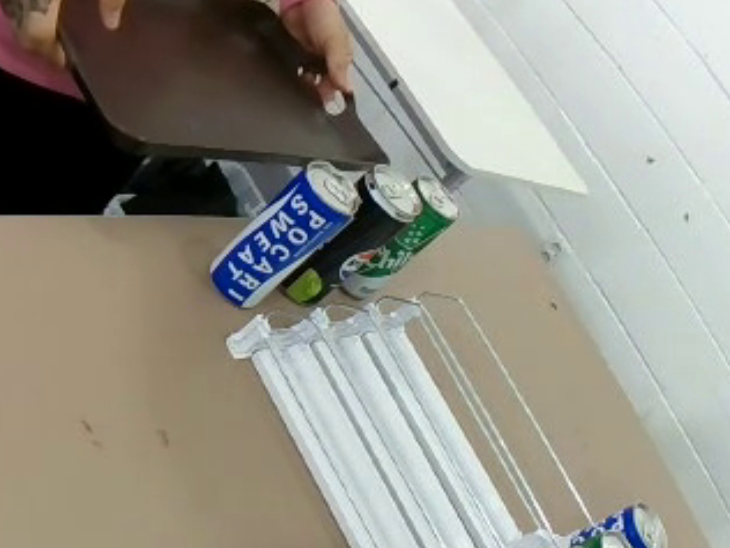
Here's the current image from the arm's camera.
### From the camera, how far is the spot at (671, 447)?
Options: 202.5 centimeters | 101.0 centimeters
202.5 centimeters

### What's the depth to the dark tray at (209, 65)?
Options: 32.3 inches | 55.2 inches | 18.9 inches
32.3 inches

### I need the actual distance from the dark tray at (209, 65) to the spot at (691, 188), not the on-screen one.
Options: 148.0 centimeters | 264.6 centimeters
148.0 centimeters

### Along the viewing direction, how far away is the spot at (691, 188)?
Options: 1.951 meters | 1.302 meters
1.951 meters

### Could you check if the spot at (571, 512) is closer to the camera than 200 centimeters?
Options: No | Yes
Yes

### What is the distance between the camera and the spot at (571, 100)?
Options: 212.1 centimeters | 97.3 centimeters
212.1 centimeters

